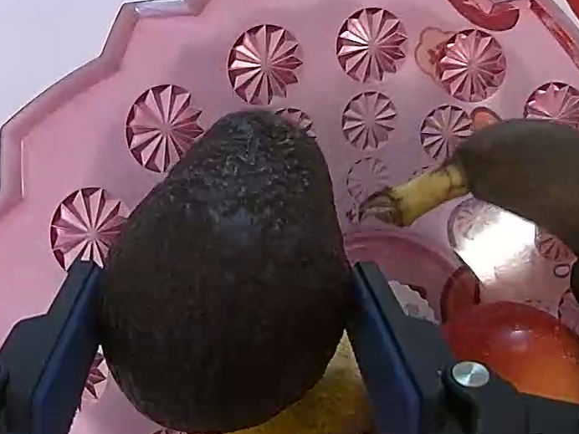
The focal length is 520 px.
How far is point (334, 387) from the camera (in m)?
0.119
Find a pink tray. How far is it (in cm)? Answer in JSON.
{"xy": [386, 57], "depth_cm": 19.3}
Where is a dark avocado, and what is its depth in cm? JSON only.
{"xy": [228, 272], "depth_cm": 9.5}
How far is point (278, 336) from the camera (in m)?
0.095
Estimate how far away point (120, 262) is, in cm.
10.5
